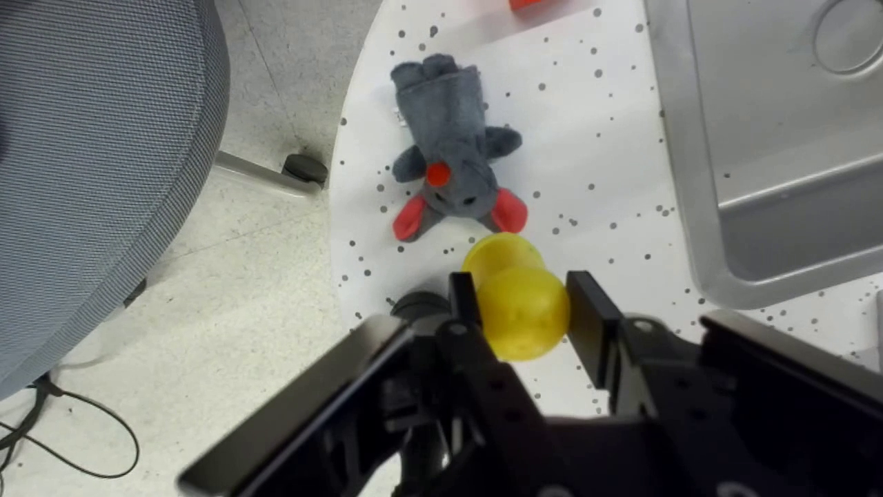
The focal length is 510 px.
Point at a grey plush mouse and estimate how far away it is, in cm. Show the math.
Position in the image: (448, 131)
Endpoints: (447, 55), (459, 217)
Size in pixels = √((459 − 447)² + (217 − 55)²) = 162 px
True size ≈ 5.9 cm
Depth = focal length × true size ÷ size in pixels = 510 × 5.9 ÷ 162 = 18.6 cm
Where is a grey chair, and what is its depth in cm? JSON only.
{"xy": [97, 139], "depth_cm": 30.6}
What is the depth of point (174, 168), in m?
0.321
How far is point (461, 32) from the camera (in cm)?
19.4
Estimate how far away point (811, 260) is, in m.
0.230
